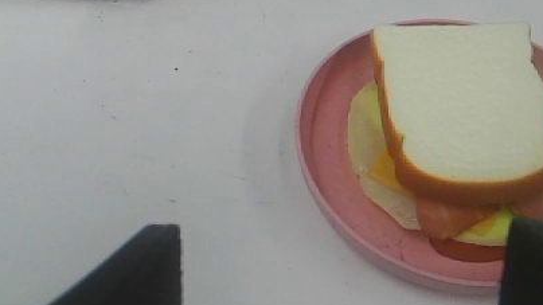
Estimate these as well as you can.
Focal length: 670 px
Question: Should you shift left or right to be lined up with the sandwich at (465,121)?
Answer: From what I can see, right.

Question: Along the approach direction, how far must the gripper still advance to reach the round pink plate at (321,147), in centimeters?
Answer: 29.0 centimeters forward.

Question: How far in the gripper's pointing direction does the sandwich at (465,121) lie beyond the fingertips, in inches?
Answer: Close to 9.9 inches.

